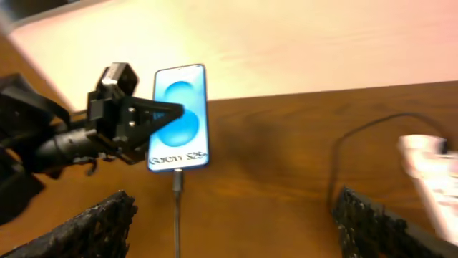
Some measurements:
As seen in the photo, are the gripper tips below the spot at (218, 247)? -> No.
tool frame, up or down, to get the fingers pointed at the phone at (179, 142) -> Move the gripper down.
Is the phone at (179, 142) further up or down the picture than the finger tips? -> In the picture, the phone at (179, 142) appears further up.
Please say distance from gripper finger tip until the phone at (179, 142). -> 7.8 inches from the fingertips.
